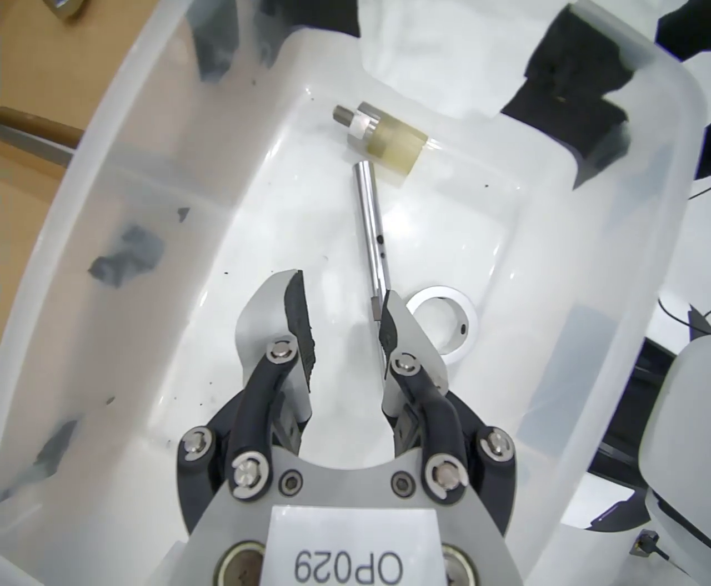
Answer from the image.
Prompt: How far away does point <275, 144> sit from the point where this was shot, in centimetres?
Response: 17.2 cm.

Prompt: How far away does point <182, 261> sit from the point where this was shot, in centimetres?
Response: 15.3 cm.

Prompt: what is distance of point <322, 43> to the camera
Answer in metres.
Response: 0.171 m.

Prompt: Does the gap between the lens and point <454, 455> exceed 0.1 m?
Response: No.

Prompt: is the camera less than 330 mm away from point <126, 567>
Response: Yes.

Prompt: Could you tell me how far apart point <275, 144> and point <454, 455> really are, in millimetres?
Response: 191 mm.

